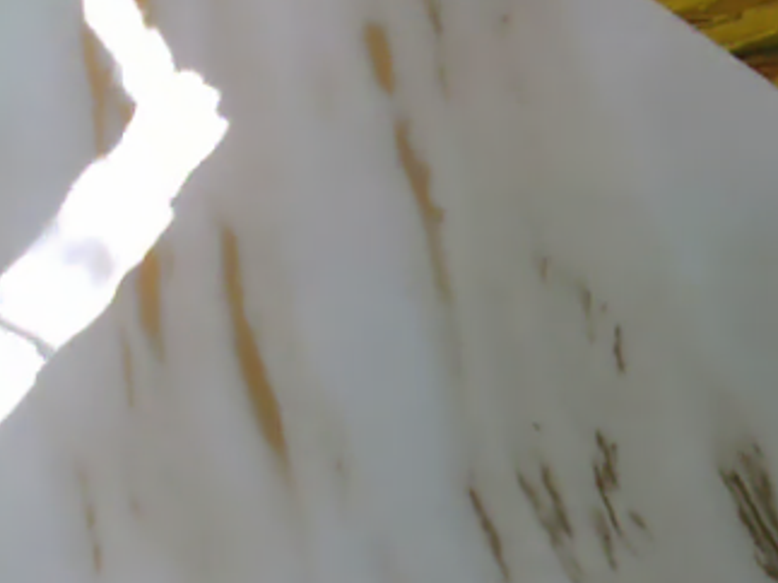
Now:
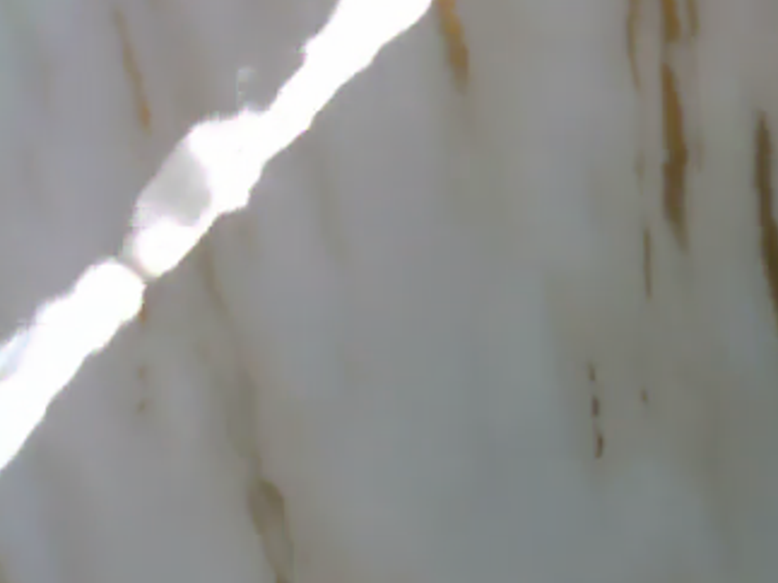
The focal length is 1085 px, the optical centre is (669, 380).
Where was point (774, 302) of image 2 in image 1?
[254, 401]
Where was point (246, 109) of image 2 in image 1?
out of view
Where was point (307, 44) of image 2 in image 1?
out of view
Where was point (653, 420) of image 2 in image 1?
[149, 524]
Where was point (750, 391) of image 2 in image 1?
[238, 488]
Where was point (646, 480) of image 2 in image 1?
[146, 582]
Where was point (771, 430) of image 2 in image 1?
[261, 524]
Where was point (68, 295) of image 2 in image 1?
out of view
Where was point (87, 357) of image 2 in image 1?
out of view
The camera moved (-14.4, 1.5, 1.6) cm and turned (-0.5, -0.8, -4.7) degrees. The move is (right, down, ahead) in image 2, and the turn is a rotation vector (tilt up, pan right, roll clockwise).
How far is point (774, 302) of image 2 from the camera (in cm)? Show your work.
In image 1: (254, 401)
Lens distortion: small
Corrected for the turn = (254, 401) rotated by (0.5, 0.8, 4.7) degrees = (271, 358)
Disparity in x = 271 - 774 = -503 px
Pixels from centre = 271 - 669 = -398 px
Depth = (focal length × move right - pixels from centre × move ahead) / disparity = (1085 × (-14.4) - (-398) × 1.6) / (-503) = (-15624 - (-636.8)) / (-503) = -14987.2 / (-503) = 29.8 cm
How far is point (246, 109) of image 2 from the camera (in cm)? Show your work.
In image 1: out of view, so can't triangulate
Depth by eye ≈ 31.1 cm
